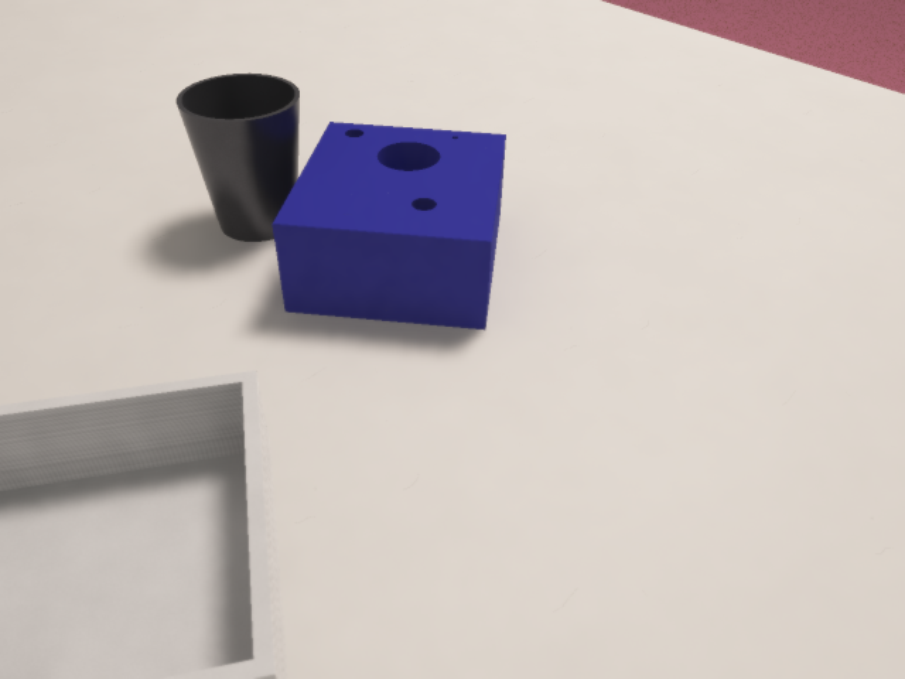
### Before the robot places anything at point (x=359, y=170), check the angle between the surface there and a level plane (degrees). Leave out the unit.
0

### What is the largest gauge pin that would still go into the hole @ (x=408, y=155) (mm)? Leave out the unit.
39

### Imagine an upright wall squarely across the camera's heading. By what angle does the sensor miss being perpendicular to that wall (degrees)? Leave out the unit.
50

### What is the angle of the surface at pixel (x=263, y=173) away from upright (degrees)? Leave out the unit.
7

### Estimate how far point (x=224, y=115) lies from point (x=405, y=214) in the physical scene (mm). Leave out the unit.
165

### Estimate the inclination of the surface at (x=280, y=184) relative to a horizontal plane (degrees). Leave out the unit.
83

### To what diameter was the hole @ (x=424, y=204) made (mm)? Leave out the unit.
14

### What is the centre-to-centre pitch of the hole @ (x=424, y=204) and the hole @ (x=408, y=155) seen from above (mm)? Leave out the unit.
59

